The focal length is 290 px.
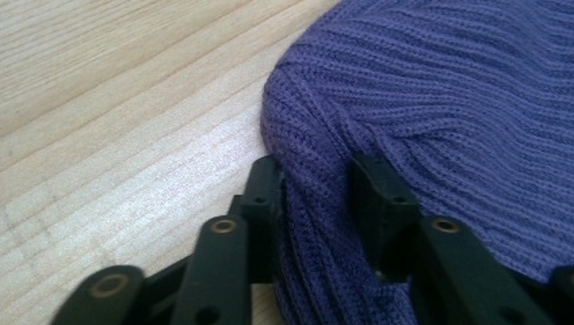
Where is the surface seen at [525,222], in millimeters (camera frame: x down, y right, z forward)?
(21, 82, 100)

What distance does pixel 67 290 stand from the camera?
10.4 centimetres

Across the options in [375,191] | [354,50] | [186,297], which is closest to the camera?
[186,297]

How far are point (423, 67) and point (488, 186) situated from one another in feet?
0.157

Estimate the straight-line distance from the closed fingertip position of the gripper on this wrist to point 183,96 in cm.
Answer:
6.1

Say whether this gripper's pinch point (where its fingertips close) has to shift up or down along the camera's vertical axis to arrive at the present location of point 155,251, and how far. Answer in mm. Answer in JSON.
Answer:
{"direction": "down", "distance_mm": 25}

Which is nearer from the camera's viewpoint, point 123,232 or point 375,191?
point 375,191

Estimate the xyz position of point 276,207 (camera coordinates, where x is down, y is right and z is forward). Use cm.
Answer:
(1.2, -0.3, 7.9)

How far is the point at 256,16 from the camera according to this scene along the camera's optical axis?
4.92 inches

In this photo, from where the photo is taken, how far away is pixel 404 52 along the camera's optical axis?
104 mm

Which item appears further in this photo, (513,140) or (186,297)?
(513,140)

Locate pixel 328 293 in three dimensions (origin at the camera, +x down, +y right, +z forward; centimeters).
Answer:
(4.0, 1.3, 9.0)

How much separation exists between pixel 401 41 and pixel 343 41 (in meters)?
0.021

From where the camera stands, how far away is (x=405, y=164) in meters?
0.097

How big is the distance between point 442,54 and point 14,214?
6.57 inches

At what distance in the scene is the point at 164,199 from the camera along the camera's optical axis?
11.1cm

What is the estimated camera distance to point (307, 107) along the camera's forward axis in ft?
0.320

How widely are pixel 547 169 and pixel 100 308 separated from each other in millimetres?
146

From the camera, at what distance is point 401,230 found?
7.3cm

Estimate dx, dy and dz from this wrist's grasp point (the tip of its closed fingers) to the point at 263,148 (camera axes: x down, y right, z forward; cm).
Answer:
(-1.3, -1.9, 0.4)

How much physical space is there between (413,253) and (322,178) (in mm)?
34

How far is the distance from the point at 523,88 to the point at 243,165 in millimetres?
118

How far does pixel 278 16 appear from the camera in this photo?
0.126 metres

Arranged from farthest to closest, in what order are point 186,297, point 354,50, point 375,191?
point 354,50 > point 375,191 > point 186,297

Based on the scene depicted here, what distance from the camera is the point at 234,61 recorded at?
0.121 meters

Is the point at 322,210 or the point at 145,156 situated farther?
the point at 145,156

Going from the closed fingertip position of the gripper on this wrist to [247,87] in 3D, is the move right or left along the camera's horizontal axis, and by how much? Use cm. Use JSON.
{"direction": "left", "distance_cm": 2.6}
